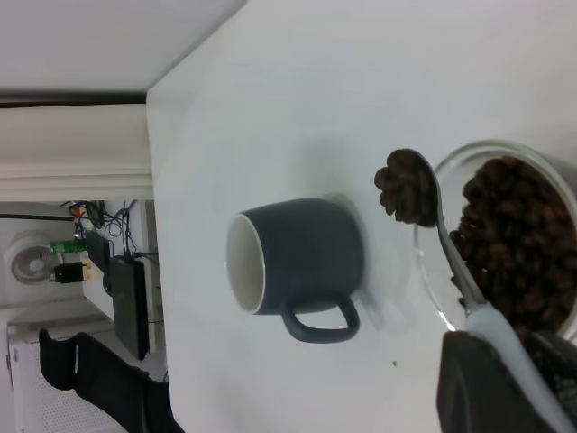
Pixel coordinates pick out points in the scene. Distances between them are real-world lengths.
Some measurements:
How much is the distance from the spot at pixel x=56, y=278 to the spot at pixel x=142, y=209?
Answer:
1210 millimeters
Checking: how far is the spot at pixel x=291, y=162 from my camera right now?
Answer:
508 millimeters
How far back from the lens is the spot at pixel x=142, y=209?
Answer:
1434 millimeters
